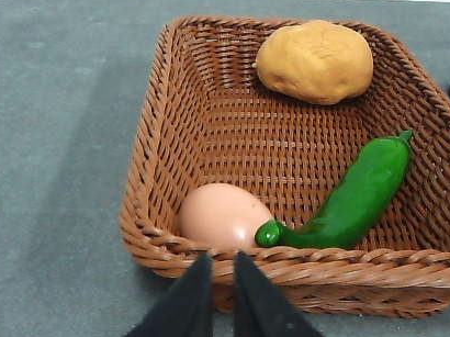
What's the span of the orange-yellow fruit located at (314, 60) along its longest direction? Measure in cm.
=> 9.3 cm
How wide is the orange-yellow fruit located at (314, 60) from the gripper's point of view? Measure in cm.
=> 6.3 cm
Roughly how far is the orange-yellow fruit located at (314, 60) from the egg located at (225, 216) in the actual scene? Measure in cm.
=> 18.0 cm
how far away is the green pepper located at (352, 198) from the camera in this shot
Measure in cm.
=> 27.6 cm
